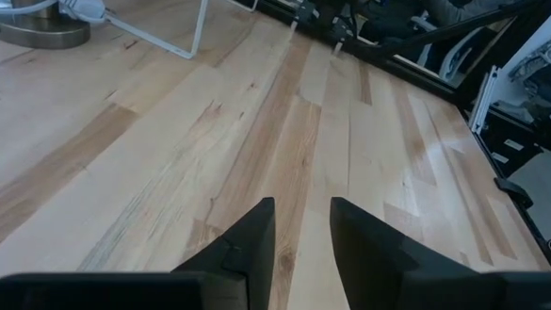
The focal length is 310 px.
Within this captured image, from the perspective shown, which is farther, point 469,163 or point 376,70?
point 376,70

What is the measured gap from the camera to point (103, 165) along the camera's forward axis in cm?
23.8

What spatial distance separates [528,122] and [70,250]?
0.93m

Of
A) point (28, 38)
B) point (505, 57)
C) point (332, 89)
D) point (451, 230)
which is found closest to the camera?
point (28, 38)

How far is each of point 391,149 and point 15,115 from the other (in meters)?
0.42

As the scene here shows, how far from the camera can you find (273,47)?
1.791ft

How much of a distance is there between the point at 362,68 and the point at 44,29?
1.779 ft

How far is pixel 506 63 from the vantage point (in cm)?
63.9

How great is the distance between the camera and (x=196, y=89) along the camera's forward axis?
36.0cm

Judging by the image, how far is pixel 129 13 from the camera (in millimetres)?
436

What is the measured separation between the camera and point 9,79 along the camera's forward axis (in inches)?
10.48

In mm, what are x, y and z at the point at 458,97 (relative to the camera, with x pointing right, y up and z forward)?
(426, 134, 703)

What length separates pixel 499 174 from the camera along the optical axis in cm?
51.2

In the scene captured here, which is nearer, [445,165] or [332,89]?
[445,165]

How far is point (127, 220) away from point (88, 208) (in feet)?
0.09

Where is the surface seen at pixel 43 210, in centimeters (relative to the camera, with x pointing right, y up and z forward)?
(-15.1, -3.6, 19.7)

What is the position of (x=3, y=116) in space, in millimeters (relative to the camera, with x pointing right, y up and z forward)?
(-212, 30, 237)

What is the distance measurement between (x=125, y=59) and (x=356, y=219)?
0.35 meters

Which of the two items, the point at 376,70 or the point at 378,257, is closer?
the point at 378,257

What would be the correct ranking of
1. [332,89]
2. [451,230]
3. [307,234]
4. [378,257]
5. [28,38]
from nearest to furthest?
[378,257] < [307,234] < [28,38] < [451,230] < [332,89]

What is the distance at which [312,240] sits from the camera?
260mm

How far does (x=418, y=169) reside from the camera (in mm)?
420

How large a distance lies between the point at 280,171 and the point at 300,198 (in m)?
0.04
